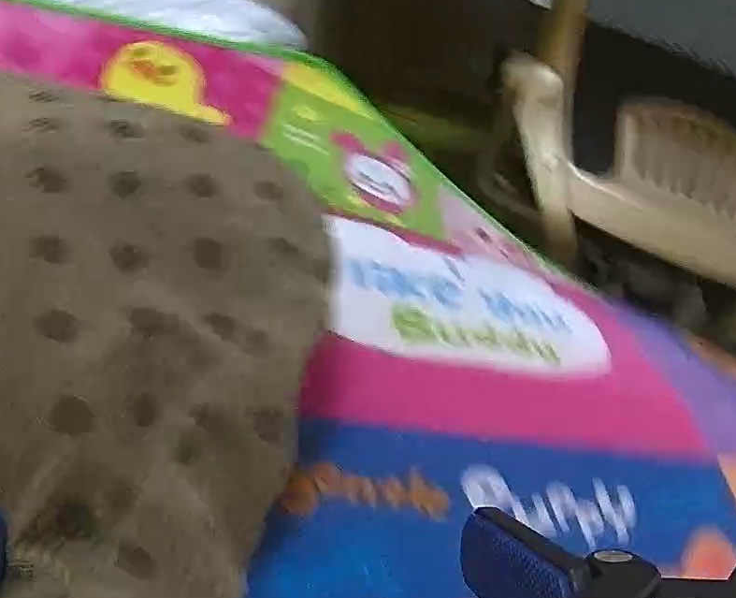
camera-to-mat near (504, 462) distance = 22 centimetres.
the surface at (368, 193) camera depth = 64 centimetres.
